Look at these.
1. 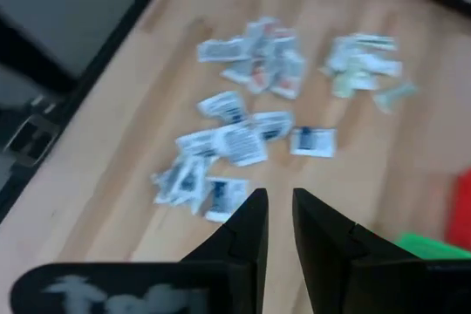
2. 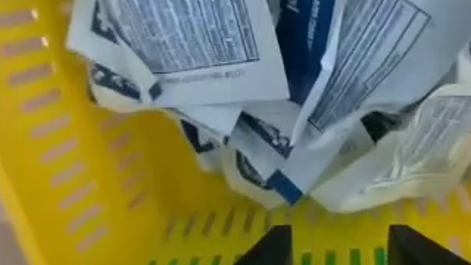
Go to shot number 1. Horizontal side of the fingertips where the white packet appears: right
